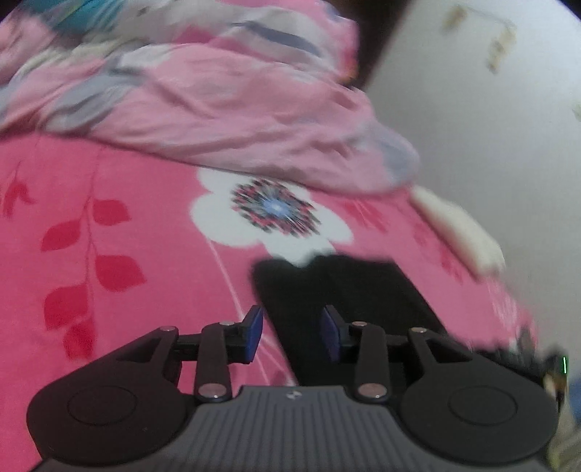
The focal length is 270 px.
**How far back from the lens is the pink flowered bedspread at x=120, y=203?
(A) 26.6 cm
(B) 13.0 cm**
A

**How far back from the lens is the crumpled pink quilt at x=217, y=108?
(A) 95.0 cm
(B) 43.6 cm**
B

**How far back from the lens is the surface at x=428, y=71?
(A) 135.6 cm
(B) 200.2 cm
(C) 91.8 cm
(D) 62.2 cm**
A

